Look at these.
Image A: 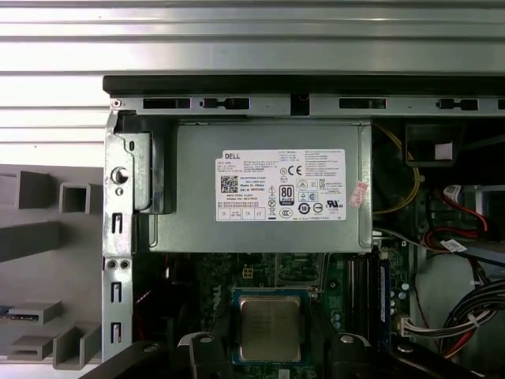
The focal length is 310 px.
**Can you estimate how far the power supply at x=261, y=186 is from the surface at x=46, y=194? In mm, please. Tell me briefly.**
approx 273 mm

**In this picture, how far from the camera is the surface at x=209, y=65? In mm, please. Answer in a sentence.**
It's roughly 348 mm from the lens.

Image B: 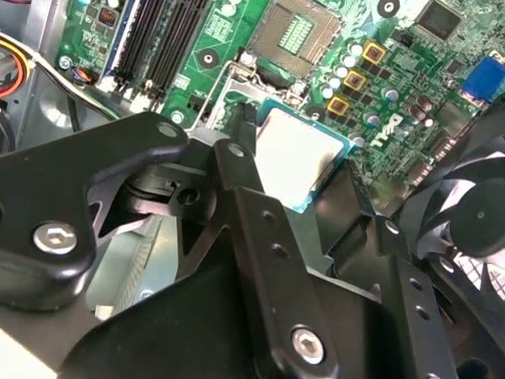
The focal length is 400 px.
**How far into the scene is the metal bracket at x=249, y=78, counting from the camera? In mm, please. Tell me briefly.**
Roughly 234 mm from the viewpoint.

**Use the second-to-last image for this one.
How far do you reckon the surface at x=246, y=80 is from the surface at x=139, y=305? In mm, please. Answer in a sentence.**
They're about 151 mm apart.

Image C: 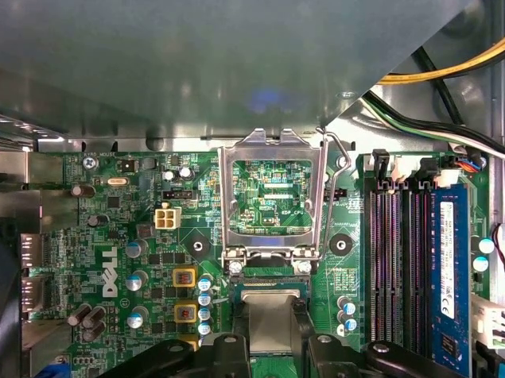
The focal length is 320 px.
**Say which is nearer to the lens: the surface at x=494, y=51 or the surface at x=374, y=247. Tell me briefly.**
Closer: the surface at x=494, y=51

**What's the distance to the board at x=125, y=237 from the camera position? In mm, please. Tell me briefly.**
164 mm.

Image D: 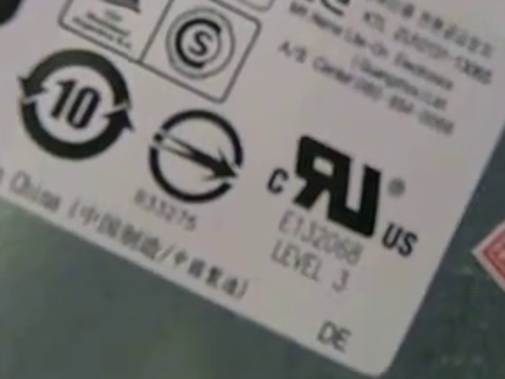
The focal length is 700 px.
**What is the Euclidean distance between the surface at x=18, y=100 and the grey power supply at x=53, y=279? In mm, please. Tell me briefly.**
Roughly 11 mm.

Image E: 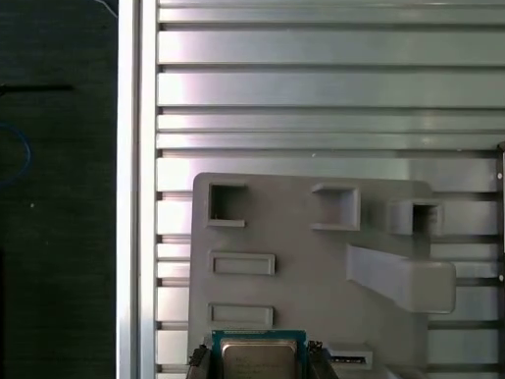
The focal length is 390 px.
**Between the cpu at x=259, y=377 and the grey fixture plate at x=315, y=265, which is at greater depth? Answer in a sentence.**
The grey fixture plate is further.

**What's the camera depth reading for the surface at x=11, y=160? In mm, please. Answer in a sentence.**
It's 1190 mm away.

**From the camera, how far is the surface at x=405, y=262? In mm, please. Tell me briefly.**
Depth: 221 mm.

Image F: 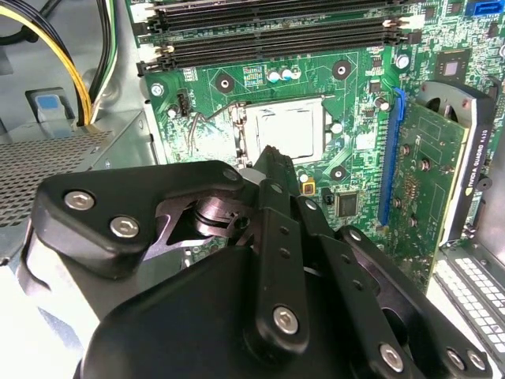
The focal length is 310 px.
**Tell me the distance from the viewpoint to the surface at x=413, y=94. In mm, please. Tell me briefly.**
Approximately 207 mm.

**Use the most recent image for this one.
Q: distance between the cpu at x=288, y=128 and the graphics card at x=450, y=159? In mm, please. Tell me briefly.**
About 96 mm apart.

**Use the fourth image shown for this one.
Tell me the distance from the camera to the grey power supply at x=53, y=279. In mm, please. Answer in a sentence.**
It's about 45 mm away.

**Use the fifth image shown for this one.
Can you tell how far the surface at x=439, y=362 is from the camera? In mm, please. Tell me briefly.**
Depth: 354 mm.

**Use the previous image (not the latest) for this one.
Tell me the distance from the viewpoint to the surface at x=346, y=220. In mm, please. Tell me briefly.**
Maybe 338 mm.

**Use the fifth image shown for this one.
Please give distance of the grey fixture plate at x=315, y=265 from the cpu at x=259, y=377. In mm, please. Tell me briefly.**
Looks like 212 mm.

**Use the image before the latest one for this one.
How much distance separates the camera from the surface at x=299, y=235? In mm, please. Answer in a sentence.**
The depth is 351 mm.

